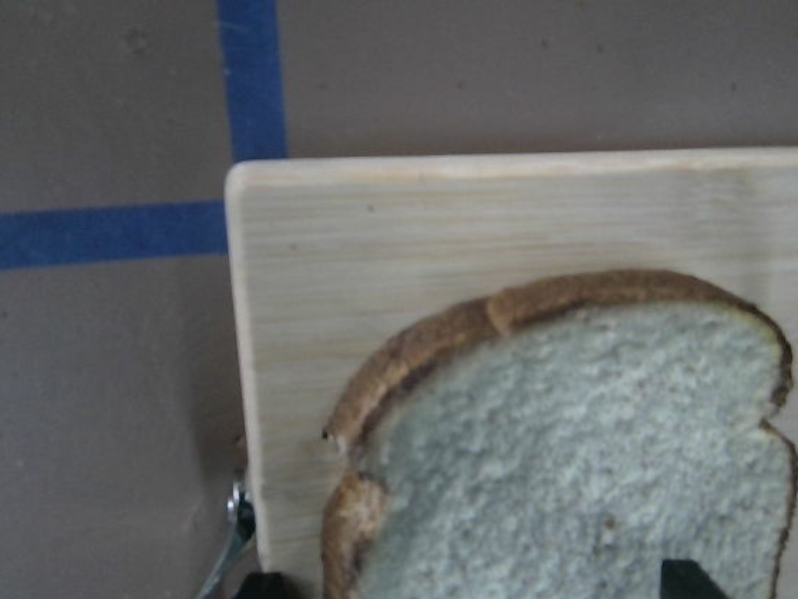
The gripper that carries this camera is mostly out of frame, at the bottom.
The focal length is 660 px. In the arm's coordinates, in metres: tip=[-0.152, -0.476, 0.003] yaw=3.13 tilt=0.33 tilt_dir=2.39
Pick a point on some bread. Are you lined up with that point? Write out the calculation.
Bread: at (573, 470)
Spot straight below the gripper: (468, 584)
Offset right in the image: about 0.015 m
Offset up in the image: about 0.040 m
Image right, in the arm's axes = (cos(yaw), sin(yaw)) = (cos(3.13), sin(3.13)) = (-1.000, 0.012)
Image up, in the arm's axes = (-sin(yaw), cos(yaw)) = (-0.012, -1.000)
Move = offset right * image right + offset up * image up = 0.015 * (-1.000, 0.012) + 0.040 * (-0.012, -1.000) = (-0.015, -0.040) m
Target = tip + move = (-0.152, -0.476) + (-0.015, -0.040) = (-0.167, -0.516) m
Length of the move = sqrt((-0.015)^2 + (-0.040)^2) = 0.043 m
Lined up (within 0.02 m)? 0.043 >= 0.02, so no
